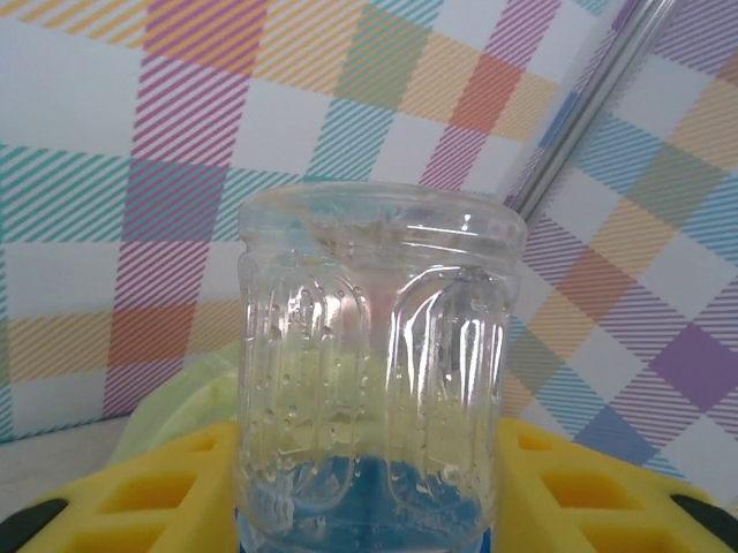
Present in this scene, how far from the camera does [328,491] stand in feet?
0.28

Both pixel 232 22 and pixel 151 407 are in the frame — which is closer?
pixel 151 407

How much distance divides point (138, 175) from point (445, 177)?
390mm

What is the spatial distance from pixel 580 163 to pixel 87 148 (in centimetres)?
66.2

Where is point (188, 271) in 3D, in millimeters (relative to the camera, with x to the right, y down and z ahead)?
(-188, -7, 489)

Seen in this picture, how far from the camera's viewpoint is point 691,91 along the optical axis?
0.59 meters

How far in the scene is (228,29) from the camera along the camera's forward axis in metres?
0.36

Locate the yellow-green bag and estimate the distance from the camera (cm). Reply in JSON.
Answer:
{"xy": [185, 403], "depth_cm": 26.0}

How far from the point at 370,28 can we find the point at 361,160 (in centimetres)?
14.1

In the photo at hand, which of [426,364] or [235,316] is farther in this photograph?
[235,316]

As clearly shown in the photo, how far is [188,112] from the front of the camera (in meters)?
0.38

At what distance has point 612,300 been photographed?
0.68 metres

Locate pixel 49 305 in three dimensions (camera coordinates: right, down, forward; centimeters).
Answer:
(-29.7, 2.6, 42.5)

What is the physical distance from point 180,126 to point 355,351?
0.36 m

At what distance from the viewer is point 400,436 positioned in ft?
0.29

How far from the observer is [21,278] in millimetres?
395

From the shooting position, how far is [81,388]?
509mm

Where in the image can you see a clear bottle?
[375, 346]

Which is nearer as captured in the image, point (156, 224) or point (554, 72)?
point (156, 224)
